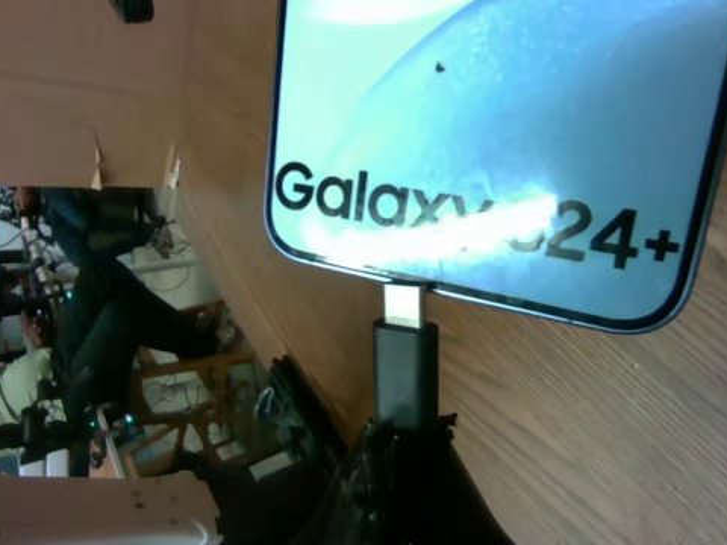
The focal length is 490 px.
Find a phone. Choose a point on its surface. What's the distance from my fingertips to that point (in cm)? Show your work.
Where the fingertips would meet: pixel (415, 450), depth ≈ 9.5 cm
Phone: pixel (500, 130), depth ≈ 7.6 cm
Forward = object depth - fingertip depth = 7.6 - 9.5 = -1.9 cm
Right of the fingertips ≈ 1.3 cm
Down from the fingertips ≈ -5.6 cm
Straight-line distance = sqrt(forward^2 + right^2 + down^2) = sqrt((-1.9)^2 + 1.3^2 + (-5.6)^2) = 6.1 cm
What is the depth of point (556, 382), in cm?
31.5
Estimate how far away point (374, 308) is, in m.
0.45
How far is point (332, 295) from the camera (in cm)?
49.5
